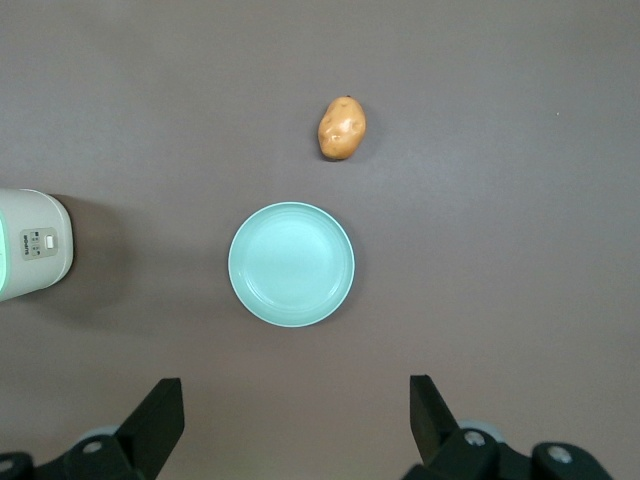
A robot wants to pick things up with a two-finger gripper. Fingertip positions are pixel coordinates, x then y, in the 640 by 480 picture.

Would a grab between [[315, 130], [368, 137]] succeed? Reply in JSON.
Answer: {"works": true}

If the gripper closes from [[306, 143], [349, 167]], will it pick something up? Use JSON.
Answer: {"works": false, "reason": "slips"}

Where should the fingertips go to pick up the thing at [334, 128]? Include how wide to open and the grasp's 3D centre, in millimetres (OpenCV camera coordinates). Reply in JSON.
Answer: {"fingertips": [[317, 116], [366, 145]], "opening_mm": 85, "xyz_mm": [26, -164, 577]}

